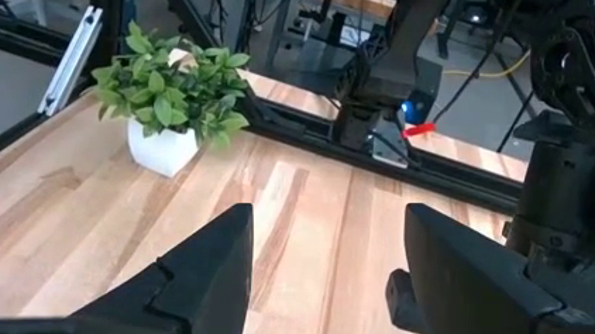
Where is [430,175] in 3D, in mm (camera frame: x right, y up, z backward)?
(181, -11, -626)

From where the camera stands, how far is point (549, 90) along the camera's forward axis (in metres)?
0.26

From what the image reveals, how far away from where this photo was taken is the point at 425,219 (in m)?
0.10

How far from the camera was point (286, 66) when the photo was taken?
8.425 feet

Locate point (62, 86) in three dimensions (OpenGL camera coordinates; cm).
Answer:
(-29.1, 10.0, -56.0)

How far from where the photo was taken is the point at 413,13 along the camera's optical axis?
1.629 feet

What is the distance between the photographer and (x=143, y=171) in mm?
511

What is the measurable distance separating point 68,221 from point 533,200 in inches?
15.25

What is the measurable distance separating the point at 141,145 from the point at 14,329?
1.584 feet

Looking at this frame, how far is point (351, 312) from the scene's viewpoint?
427 millimetres

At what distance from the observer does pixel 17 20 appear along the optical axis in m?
0.68

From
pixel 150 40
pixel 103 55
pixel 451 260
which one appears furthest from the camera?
pixel 103 55

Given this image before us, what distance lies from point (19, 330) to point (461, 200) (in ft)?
2.10

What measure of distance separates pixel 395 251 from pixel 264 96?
0.34m

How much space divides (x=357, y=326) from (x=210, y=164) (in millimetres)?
254

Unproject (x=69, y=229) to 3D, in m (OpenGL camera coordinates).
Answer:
(-0.209, -0.057, -0.420)

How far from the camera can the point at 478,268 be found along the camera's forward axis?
0.241 ft

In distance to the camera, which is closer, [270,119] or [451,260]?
[451,260]

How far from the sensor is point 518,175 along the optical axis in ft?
2.32

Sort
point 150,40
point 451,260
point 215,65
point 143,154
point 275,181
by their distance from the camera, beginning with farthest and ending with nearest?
point 275,181
point 143,154
point 215,65
point 150,40
point 451,260

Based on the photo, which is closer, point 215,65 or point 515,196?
point 215,65

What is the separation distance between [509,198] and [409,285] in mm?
422

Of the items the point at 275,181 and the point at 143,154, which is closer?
the point at 143,154
